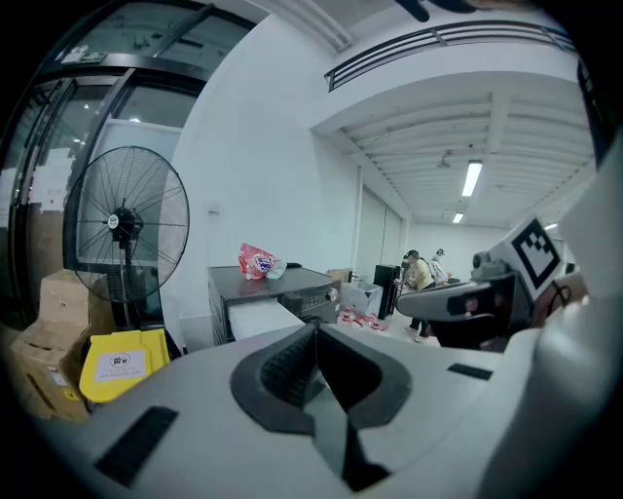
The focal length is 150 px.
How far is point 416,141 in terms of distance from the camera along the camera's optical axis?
1.546 metres

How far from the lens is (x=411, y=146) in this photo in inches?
66.40

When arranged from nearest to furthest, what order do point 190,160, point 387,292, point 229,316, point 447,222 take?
point 229,316 → point 190,160 → point 387,292 → point 447,222

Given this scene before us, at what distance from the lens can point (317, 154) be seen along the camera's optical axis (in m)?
1.565

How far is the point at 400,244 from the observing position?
14.501 feet

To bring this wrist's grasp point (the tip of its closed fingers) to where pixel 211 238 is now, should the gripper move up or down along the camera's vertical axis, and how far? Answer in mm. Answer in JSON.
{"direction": "up", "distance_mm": 138}

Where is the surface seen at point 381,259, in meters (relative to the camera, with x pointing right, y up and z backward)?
(1.698, -0.247, -3.431)

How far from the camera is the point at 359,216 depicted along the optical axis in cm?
223.5

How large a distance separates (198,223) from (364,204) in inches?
103.62

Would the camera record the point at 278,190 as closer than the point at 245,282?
No

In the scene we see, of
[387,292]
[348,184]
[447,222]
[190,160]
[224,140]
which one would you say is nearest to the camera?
[190,160]

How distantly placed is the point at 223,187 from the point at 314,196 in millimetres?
950

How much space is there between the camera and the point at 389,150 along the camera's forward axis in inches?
76.30

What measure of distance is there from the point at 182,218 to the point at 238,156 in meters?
0.722

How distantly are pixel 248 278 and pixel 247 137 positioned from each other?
3.869 feet

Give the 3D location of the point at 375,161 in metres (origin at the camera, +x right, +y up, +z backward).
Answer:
(1.152, 1.631, -2.336)

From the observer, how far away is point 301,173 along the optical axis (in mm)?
1431

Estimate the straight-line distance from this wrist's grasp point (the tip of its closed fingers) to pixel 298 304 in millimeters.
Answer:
488

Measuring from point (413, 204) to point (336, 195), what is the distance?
3.500m

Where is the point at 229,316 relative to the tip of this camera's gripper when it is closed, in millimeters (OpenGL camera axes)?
(-271, -157, -293)

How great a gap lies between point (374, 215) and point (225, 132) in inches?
115.45

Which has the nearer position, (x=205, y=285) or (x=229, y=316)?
(x=229, y=316)

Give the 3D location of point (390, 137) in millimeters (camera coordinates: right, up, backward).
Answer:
(1122, 1608, -1651)

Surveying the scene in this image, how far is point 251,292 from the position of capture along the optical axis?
1.590ft

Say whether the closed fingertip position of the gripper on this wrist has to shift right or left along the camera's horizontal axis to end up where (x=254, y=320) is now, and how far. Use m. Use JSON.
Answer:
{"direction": "left", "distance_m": 0.175}

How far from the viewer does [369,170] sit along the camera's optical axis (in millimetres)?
2411

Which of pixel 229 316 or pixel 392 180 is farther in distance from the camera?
pixel 392 180
